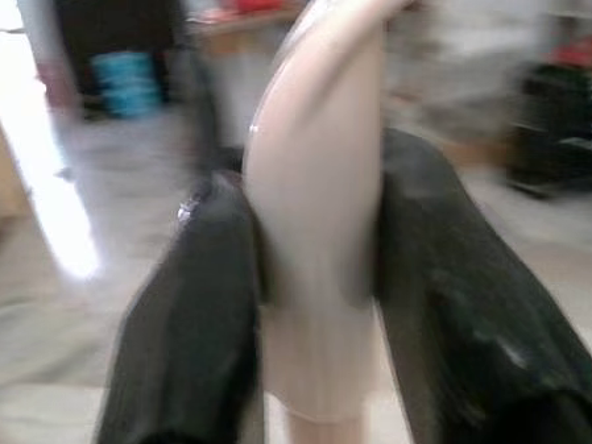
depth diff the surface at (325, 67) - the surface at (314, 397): -4 cm
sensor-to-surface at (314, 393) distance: 10 cm
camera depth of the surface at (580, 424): 8 cm
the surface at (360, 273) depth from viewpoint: 9 cm
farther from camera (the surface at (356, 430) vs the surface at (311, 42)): the surface at (356, 430)
